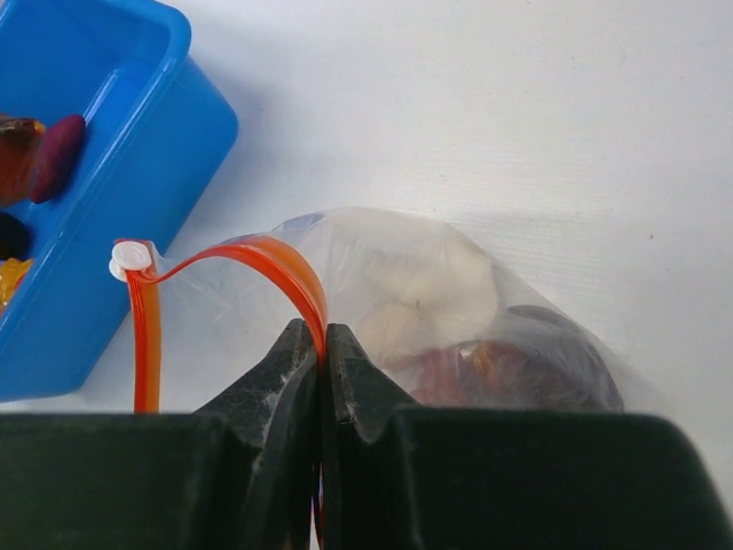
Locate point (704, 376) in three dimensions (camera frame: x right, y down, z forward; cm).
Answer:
(19.3, 5.8, 29.6)

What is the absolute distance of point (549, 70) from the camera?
1.245 ft

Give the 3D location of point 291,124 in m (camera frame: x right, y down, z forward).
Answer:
(-0.071, -0.142, 0.461)

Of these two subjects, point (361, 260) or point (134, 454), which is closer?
point (134, 454)

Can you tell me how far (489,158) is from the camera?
0.378 m

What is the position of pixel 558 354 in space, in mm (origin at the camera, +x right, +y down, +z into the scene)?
(119, 49, 317)

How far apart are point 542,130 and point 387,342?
0.191 meters

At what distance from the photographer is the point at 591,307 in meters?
0.327

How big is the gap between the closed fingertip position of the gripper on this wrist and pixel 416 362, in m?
0.207

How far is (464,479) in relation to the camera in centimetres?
3.2

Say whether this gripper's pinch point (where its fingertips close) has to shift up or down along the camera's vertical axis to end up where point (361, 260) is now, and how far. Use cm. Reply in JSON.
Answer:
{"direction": "up", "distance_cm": 2.9}

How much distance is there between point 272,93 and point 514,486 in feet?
1.636

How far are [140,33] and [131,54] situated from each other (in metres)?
0.102

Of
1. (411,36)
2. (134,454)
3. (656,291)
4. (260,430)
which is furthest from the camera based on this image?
(411,36)

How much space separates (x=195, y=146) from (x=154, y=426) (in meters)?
0.444

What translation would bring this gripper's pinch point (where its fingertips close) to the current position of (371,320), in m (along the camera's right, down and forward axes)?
(0.018, 0.016, 0.220)

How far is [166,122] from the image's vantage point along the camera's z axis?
390 mm

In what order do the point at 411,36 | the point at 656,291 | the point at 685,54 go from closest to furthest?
the point at 656,291, the point at 685,54, the point at 411,36

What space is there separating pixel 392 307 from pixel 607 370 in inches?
5.65

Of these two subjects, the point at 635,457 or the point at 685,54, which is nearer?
the point at 635,457

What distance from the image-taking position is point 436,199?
386mm

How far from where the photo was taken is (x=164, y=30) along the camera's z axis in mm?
389

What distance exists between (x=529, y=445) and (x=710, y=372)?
32.4 cm

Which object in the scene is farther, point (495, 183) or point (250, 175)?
point (250, 175)

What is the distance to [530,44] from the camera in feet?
1.280

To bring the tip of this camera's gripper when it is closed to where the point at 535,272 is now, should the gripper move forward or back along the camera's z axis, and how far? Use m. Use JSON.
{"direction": "forward", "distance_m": 0.197}

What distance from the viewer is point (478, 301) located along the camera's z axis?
0.347 m
